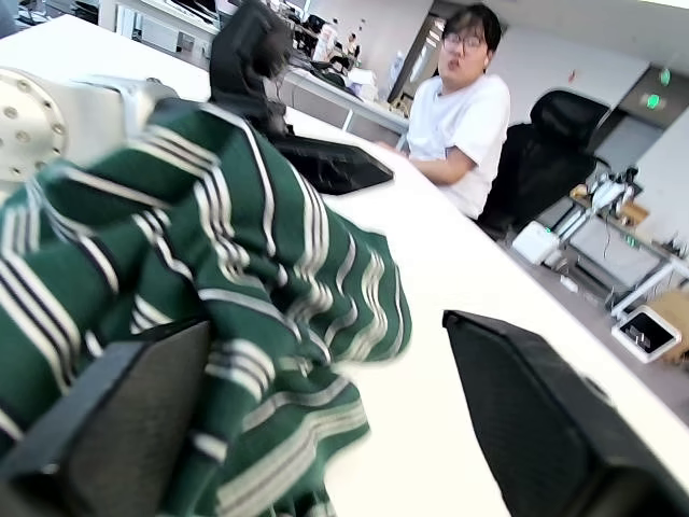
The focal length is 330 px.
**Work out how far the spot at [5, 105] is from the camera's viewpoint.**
The depth is 153mm.

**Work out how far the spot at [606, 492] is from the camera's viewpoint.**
The depth is 48mm.

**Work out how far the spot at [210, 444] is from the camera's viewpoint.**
The depth is 81mm.

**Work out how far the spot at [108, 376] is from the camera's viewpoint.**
The depth is 60mm.

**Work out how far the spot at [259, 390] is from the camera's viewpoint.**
The depth is 92mm.

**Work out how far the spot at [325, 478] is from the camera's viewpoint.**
The depth is 143mm.

